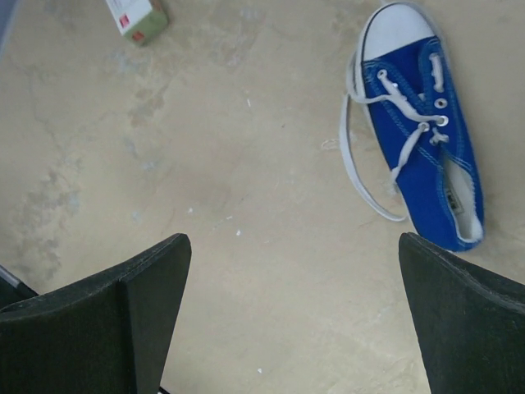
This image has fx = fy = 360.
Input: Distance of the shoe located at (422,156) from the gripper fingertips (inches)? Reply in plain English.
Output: 8.8 in from the fingertips.
